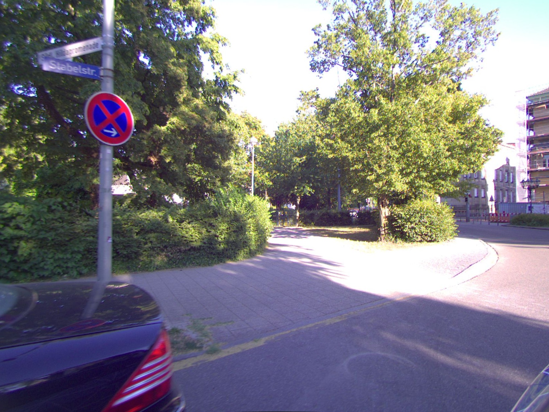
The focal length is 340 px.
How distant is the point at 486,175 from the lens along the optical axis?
69.6 m

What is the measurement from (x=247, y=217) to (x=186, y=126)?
324cm

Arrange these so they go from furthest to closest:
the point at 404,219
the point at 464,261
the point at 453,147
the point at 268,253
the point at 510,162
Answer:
the point at 510,162
the point at 404,219
the point at 453,147
the point at 268,253
the point at 464,261

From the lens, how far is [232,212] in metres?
10.3

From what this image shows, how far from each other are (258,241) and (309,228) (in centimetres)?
1271

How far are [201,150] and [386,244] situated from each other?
7.86 meters

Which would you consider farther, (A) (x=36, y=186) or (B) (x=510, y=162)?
(B) (x=510, y=162)

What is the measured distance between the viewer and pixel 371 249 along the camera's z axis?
1199 cm

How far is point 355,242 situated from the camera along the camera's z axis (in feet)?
46.5

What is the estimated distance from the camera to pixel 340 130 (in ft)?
46.0

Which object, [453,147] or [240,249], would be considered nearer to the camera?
[240,249]

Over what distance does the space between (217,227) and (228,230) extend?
31 cm

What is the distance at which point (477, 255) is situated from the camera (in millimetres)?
10028

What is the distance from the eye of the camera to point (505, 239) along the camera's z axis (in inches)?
651

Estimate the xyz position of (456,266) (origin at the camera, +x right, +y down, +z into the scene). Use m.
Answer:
(4.61, 1.47, 8.58)

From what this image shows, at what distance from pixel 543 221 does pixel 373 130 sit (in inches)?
971

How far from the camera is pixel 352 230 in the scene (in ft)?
69.2

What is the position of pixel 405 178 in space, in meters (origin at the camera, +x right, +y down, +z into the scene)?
(5.02, -1.00, 12.99)

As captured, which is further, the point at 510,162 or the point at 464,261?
the point at 510,162

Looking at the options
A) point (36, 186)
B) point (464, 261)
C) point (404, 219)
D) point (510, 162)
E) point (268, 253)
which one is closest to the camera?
point (464, 261)

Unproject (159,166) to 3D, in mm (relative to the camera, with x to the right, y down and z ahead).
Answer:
(-3718, -1226, 11087)

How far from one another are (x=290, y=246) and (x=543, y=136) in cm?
4567

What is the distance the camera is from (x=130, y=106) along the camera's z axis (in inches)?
165
